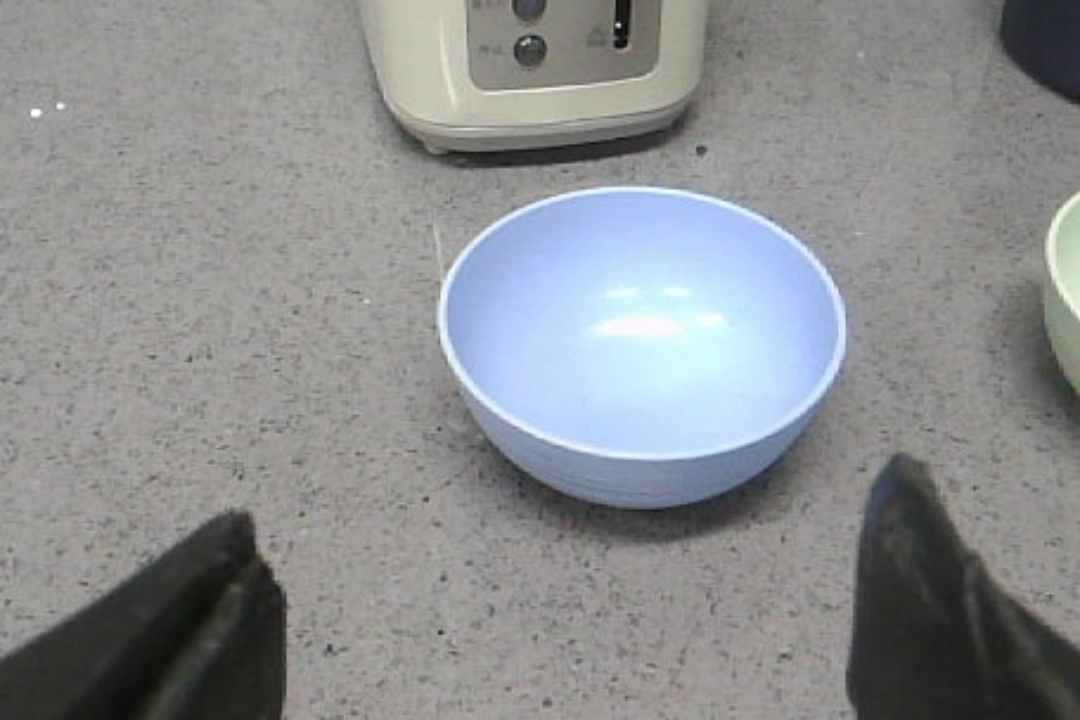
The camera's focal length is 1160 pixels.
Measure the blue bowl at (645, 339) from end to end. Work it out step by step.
Actual span ≈ 12.7 cm
Edges: (444, 348), (844, 348)
Span in the image = 844 - 444 = 400 px
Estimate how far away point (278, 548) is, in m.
0.374
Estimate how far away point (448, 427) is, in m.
0.416
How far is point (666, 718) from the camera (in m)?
0.333
